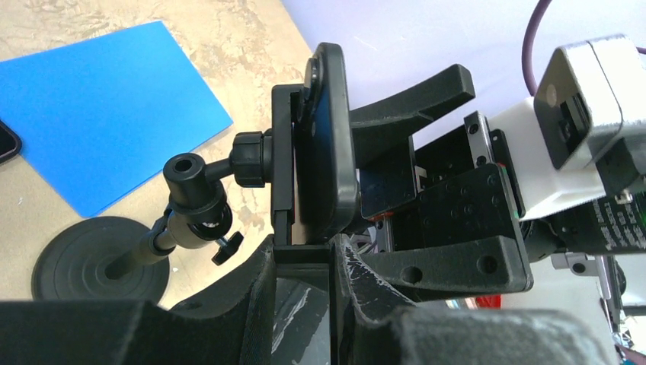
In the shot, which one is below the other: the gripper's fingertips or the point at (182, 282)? the point at (182, 282)
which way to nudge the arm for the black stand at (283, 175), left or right left
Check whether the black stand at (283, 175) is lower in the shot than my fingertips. no
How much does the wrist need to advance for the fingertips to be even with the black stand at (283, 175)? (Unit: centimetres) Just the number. 2.0
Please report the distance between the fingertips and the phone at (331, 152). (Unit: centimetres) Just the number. 5.2
